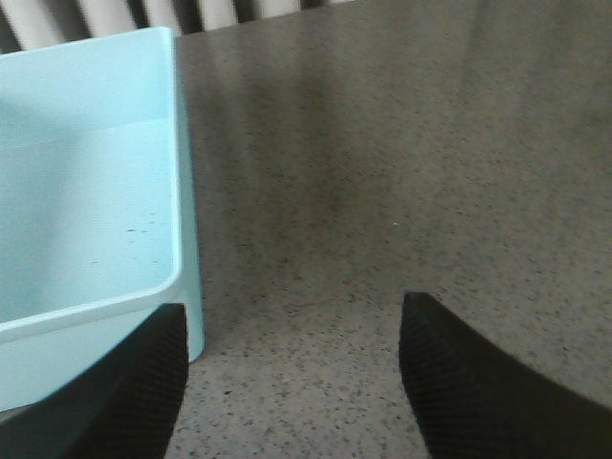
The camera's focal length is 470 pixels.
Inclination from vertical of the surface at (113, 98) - 0 degrees
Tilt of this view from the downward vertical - 40 degrees
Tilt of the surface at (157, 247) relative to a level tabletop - 1 degree
